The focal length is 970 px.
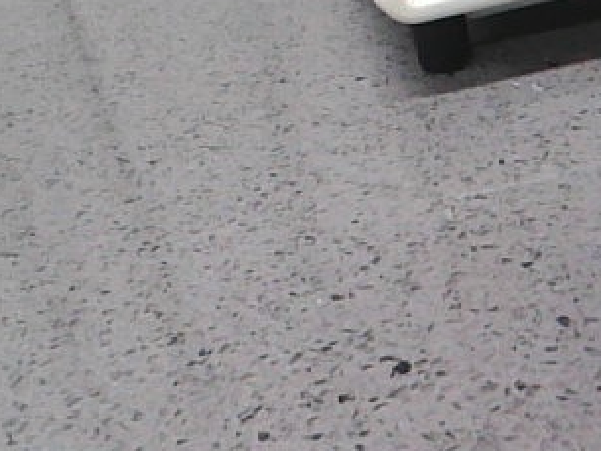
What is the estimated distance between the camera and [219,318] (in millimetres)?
233

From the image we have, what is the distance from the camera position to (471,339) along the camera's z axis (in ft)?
0.66

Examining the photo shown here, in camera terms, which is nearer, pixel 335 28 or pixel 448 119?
pixel 448 119

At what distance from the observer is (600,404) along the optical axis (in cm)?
17.6

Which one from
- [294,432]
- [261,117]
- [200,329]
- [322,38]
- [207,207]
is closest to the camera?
[294,432]

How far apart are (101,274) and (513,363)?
4.72 inches

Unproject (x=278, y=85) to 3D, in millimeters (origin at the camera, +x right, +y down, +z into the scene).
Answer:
(-7, -47, 336)

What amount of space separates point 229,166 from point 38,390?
0.09m

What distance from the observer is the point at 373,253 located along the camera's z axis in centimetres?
23.8

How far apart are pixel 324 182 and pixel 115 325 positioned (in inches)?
2.72

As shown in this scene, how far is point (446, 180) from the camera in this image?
0.26 metres

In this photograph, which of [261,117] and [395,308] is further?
[261,117]

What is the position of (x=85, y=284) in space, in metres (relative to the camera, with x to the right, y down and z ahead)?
(-0.055, 0.015, 0.262)

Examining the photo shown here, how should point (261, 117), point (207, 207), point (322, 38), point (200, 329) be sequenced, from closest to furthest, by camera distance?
point (200, 329), point (207, 207), point (261, 117), point (322, 38)

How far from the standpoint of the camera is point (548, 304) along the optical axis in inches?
7.99

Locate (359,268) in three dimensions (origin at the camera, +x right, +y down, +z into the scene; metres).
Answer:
(0.014, 0.010, 0.234)

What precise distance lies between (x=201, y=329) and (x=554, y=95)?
0.401 feet

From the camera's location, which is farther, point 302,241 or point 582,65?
point 582,65

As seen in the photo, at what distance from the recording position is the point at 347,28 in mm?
364

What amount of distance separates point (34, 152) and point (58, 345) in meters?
0.12

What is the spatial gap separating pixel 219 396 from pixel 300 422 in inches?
0.87

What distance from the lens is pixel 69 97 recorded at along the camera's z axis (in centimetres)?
37.7

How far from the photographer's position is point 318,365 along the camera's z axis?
0.21 meters
